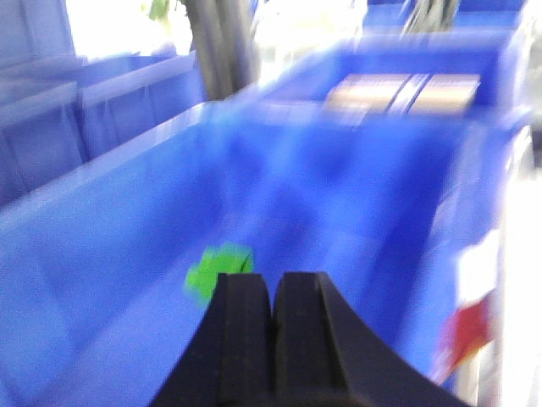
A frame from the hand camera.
Could you check which is nearer to the camera, the point at (94, 188) or the point at (358, 251)? Use a full sentence. Answer: From the camera's viewpoint, the closer of the point at (94, 188) and the point at (358, 251) is the point at (94, 188).
how far away is the point at (358, 251) from the point at (287, 190)
Use a full sentence. Answer: As the crow flies, the point at (287, 190) to the point at (358, 251) is 119 millimetres.
I'd like the distance from the camera to the point at (205, 68). Use a full sentence. Answer: As far as I can tell, the point at (205, 68) is 718 millimetres from the camera.
Is the point at (476, 50) more distant from the camera than 1600 millimetres? Answer: Nope.
Range to the point at (287, 190)? Use a full sentence. Answer: The point at (287, 190) appears at a camera distance of 542 millimetres.
What's the z-distance of the point at (216, 147) from the camera? Use a full sentence. Answer: From the lens, the point at (216, 147) is about 536 millimetres away.
